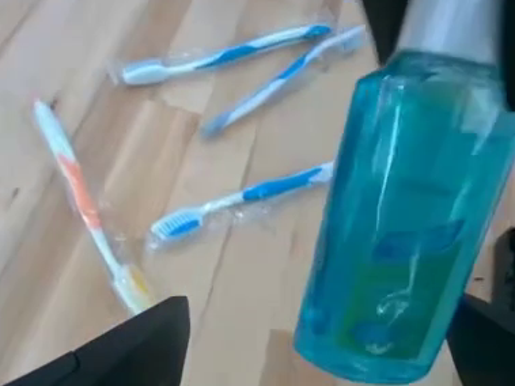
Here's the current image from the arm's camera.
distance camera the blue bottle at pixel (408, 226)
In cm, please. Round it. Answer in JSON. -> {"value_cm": 8}
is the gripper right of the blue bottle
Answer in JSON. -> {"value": false}
